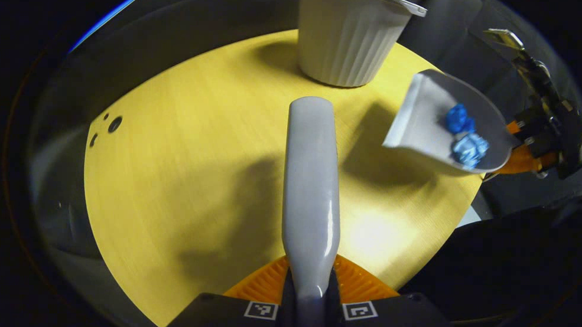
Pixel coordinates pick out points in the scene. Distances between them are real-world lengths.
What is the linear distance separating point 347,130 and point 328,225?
25.0 cm

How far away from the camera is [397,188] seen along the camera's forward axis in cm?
26.4

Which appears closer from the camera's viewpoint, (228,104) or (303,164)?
(303,164)

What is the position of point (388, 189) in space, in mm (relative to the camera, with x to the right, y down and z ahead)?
(152, 46, 265)

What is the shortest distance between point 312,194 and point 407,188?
0.775 ft

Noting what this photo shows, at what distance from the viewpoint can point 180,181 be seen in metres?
0.29

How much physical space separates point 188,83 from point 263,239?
44.2 centimetres

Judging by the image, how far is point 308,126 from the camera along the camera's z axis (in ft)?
0.42

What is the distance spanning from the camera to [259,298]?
0.07 m

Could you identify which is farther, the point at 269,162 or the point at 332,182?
the point at 269,162

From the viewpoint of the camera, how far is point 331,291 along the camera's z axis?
0.08m

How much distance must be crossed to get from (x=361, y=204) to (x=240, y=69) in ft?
1.39

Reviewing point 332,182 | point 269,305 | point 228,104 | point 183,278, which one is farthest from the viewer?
point 228,104

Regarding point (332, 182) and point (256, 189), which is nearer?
point (332, 182)

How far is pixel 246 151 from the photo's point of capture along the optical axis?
30.4cm

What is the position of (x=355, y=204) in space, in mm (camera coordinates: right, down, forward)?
(94, 68, 259)

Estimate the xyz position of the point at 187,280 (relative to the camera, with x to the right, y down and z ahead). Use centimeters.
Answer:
(-17.9, 21.1, 21.6)

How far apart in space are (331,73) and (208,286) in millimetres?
479

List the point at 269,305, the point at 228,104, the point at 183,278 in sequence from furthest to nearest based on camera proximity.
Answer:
the point at 228,104
the point at 183,278
the point at 269,305

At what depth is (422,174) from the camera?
0.888 feet

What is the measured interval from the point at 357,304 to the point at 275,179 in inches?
9.15

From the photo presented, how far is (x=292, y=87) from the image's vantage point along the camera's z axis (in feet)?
1.19

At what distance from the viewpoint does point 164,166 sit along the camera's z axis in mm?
309
